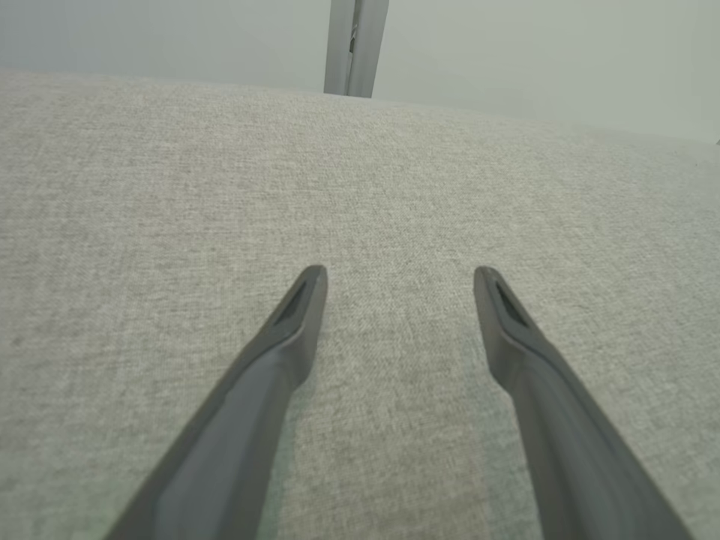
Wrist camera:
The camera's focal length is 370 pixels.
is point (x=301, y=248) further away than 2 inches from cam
Yep.

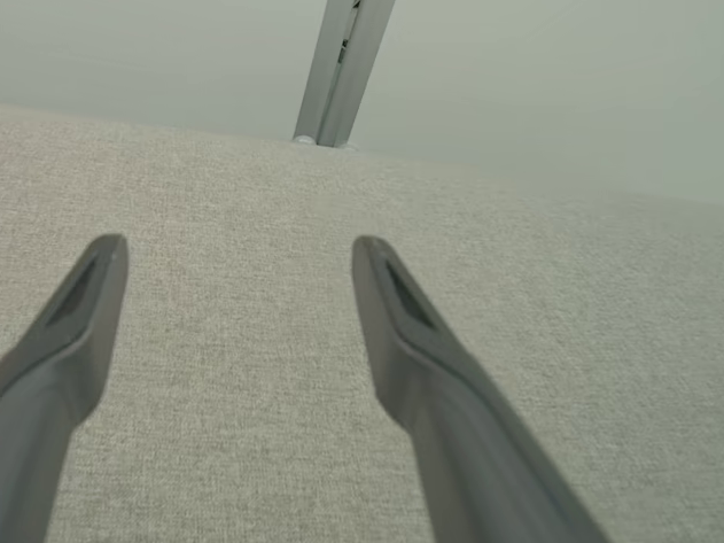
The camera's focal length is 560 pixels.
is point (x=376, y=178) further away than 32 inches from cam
Nope.

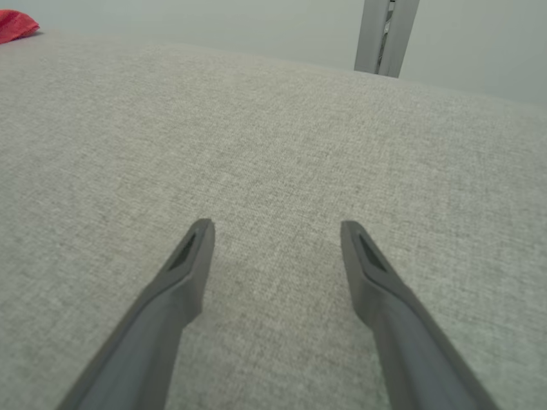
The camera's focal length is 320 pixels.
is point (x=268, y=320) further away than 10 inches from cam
Nope.

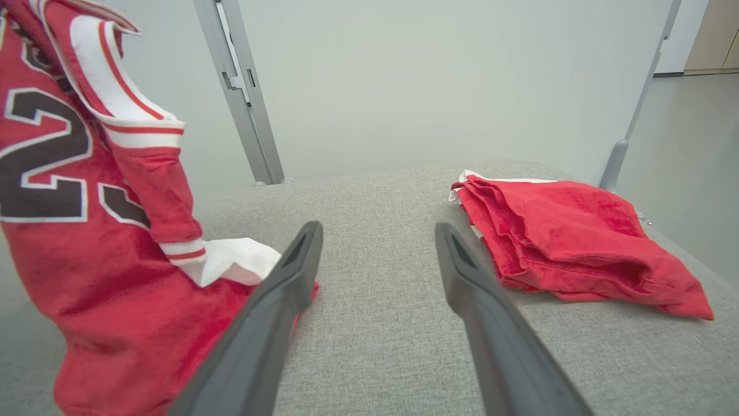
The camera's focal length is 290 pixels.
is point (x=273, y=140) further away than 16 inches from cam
Yep.

